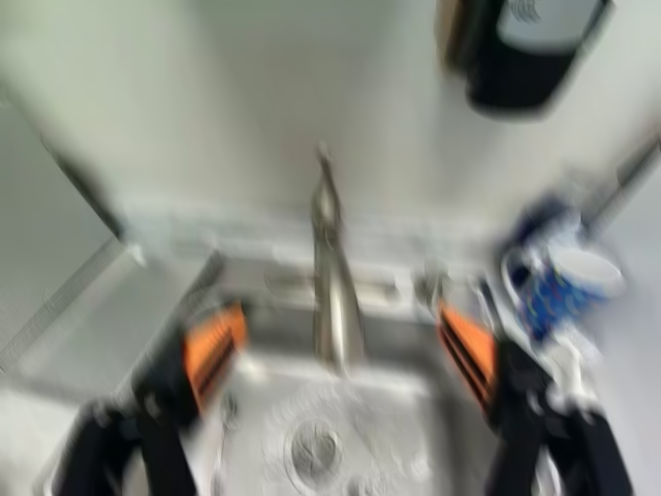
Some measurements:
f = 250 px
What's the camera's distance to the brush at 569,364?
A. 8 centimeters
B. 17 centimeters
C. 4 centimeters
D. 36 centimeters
D.
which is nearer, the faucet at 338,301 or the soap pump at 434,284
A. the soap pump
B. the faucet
B.
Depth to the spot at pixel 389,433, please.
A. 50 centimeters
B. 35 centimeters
A.
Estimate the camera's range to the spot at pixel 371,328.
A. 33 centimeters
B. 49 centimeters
B.
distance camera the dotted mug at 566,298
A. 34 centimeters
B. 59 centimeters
A.
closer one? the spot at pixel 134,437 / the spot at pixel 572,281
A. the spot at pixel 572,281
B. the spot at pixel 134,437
B.
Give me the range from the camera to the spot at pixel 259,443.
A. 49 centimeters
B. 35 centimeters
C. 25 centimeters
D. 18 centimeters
A.
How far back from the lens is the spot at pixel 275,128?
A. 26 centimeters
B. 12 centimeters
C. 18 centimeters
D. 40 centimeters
D.
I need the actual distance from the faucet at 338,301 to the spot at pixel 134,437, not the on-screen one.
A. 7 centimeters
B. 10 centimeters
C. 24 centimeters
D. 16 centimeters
D.
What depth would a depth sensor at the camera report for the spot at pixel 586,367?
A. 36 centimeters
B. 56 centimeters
A.
